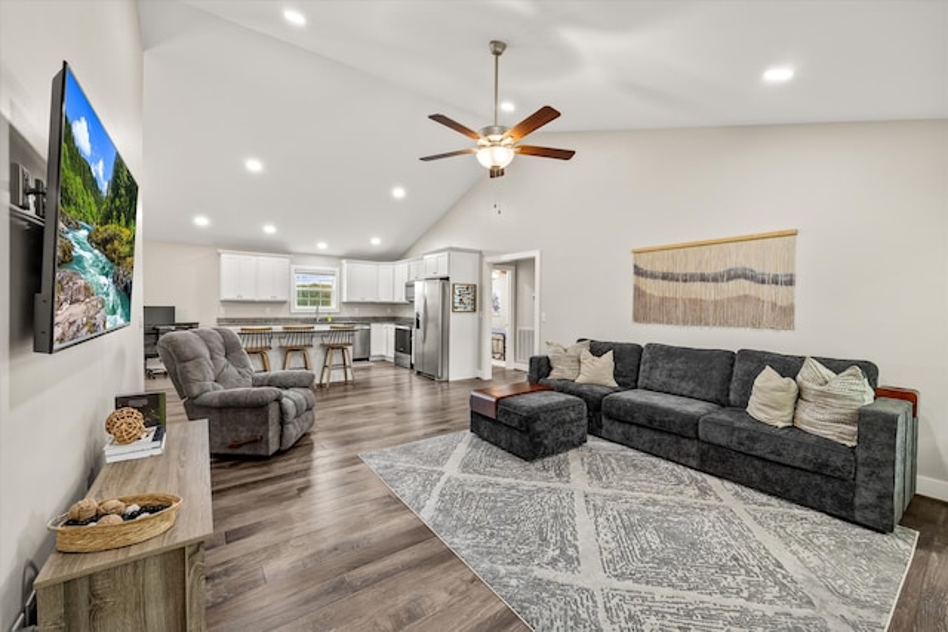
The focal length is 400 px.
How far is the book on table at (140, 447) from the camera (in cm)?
189.2
